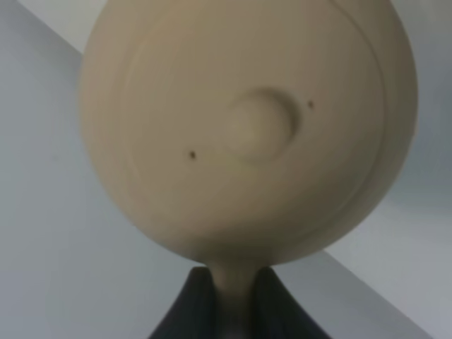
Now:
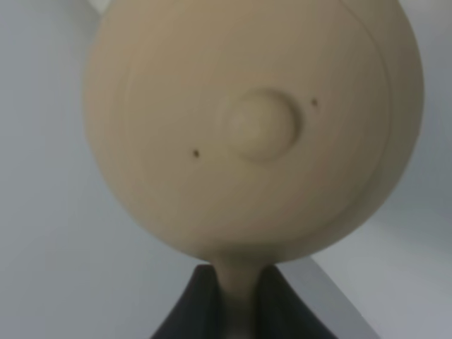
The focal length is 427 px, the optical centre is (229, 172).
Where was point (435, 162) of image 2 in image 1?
[434, 148]
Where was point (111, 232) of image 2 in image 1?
[131, 265]
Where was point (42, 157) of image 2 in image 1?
[49, 205]
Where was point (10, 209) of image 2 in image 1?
[28, 262]
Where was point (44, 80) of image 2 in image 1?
[36, 129]
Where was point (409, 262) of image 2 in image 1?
[434, 251]
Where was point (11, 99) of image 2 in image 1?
[8, 155]
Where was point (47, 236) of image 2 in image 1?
[69, 282]
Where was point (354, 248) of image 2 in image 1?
[376, 242]
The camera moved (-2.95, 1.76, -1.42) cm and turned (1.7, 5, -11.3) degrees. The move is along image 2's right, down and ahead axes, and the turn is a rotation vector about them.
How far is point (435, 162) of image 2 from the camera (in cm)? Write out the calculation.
In image 1: (434, 148)
Lens distortion: small
Without the rotation = (434, 148) rotated by (-1.7, -5, 11.3) degrees = (390, 197)
Parallax in x = 390 - 435 = -45 px
Pixels from centre = 390 - 229 = 161 px
Depth = (focal length · move right - pixels from centre · move ahead) / parallax = (427 · (-2.95) - 161 · (-1.42)) / (-45) = (-1259.65 - (-228.62)) / (-45) = -1031.03 / (-45) = 22.9 cm
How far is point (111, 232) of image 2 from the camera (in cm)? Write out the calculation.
In image 1: (131, 265)
Lens distortion: small
Without the rotation = (131, 265) rotated by (-1.7, -5, 11.3) degrees = (72, 255)
Parallax in x = 72 - 111 = -39 px
Pixels from centre = 72 - 229 = -157 px
Depth = (focal length · move right - pixels from centre · move ahead) / parallax = (427 · (-2.95) - (-157) · (-1.42)) / (-39) = (-1259.65 - 222.94) / (-39) = -1482.59 / (-39) = 38.0 cm
